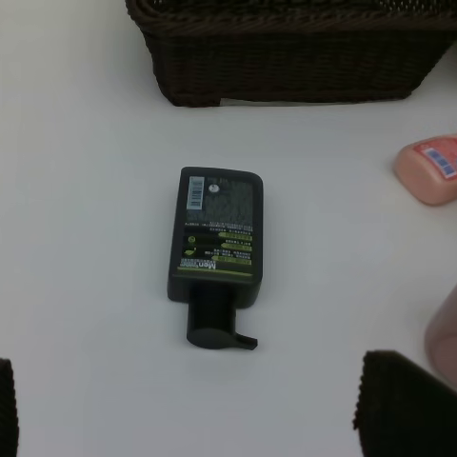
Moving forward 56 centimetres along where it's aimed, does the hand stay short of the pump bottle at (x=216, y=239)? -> no
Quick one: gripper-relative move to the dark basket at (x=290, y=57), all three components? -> right: 9.6 centimetres, up: 2.1 centimetres, forward: 38.8 centimetres
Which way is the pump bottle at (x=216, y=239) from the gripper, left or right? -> right
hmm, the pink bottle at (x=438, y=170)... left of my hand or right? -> right
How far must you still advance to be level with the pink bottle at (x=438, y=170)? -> about 32.4 centimetres
